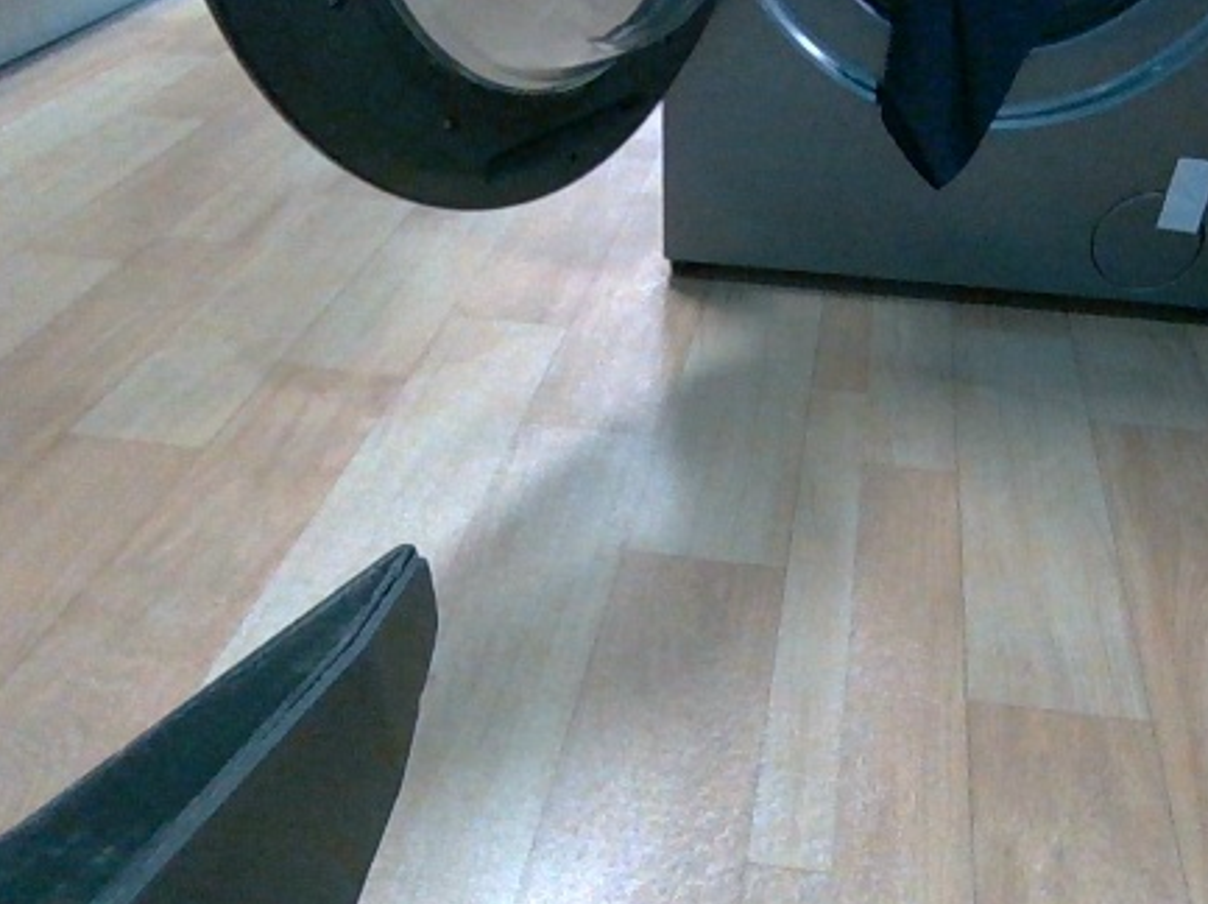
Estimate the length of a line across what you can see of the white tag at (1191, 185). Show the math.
Real span: about 7.2 cm
Edge pixels: (1177, 229), (1200, 160)
Apparent span = sqrt((1200 - 1177)^2 + (229 - 160)^2) = 73 px
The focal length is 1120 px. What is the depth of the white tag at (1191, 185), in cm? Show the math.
Distance = focal length * real span / apparent span = 1120 * 7.2 / 73 = 110.5 cm
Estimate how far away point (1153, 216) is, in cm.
112.5
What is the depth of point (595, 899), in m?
0.625
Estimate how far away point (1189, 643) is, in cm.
82.2
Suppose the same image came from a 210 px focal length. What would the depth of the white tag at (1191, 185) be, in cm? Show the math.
Distance = focal length * real span / apparent span = 210 * 7.2 / 73 = 20.7 cm
